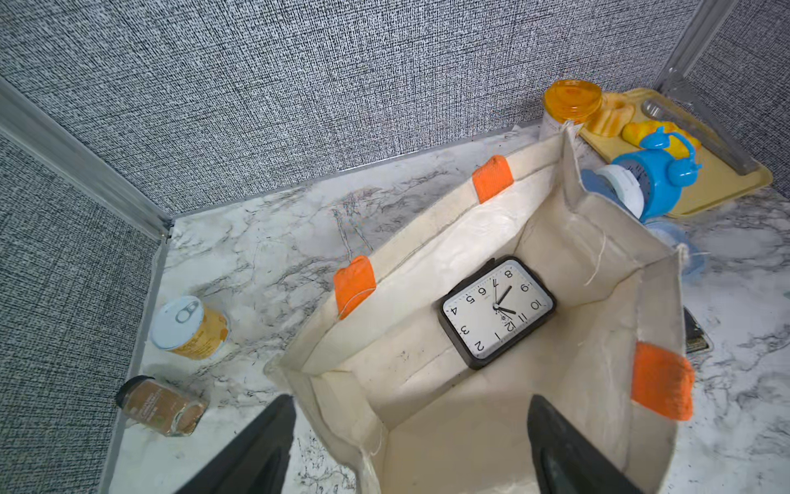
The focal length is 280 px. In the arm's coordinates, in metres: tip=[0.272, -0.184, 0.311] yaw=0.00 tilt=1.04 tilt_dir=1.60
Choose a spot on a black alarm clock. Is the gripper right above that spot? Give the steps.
Black alarm clock: at (498, 313)
Where the gripper would land: (418, 430)
Offset right in the image ≈ 0.121 m
Offset up in the image ≈ 0.137 m
Image right, in the arm's axes = (cos(yaw), sin(yaw)) = (cos(0.00), sin(0.00)) = (1.000, 0.000)
Image up, in the arm's axes = (-sin(yaw), cos(yaw)) = (0.000, 1.000)
Move = offset right × image right + offset up × image up = 0.121 × (1.000, 0.000) + 0.137 × (0.000, 1.000) = (0.121, 0.137) m
New position = tip + move = (0.272, -0.184) + (0.121, 0.137) = (0.393, -0.047) m
Length of the move = √(0.121² + 0.137²) = 0.183 m
Lined up (within 0.02 m)? 0.183 ≥ 0.02, so no
